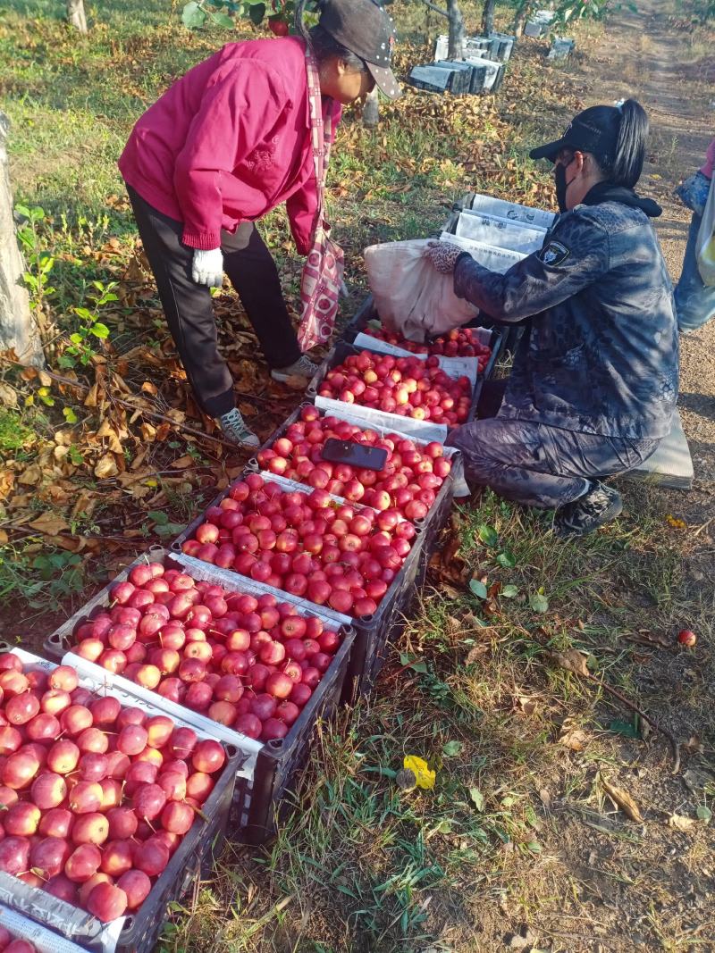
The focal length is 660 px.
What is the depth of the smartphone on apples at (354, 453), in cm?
318.6
